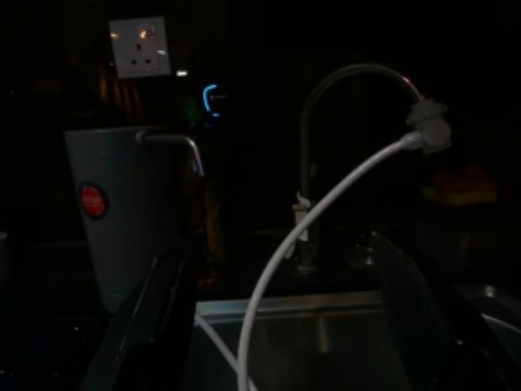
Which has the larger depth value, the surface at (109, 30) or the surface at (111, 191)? the surface at (109, 30)
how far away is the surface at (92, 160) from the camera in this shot 38.5 centimetres
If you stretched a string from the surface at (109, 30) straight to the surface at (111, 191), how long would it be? 26.5 centimetres
